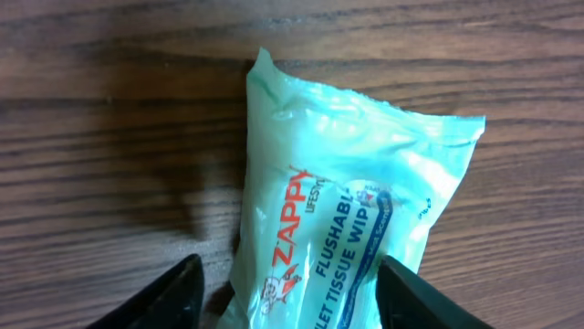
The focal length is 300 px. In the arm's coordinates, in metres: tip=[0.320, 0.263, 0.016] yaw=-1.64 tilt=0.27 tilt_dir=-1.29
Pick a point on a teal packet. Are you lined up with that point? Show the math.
Teal packet: pixel (358, 163)
Where the gripper would land: (288, 272)
Offset right in the image: about 0.024 m
Offset up in the image: about 0.034 m
Image right, in the arm's axes = (cos(yaw), sin(yaw)) = (cos(-1.64), sin(-1.64)) = (-0.069, -0.998)
Image up, in the arm's axes = (-sin(yaw), cos(yaw)) = (0.998, -0.069)
Move = offset right * image right + offset up * image up = 0.024 * (-0.069, -0.998) + 0.034 * (0.998, -0.069) = (0.032, -0.026) m
Target = tip + move = (0.320, 0.263) + (0.032, -0.026) = (0.352, 0.237) m
Distance to move = sqrt(0.032^2 + (-0.026)^2) = 0.041 m
Lined up (within 0.02 m)? 0.041 >= 0.02, so no
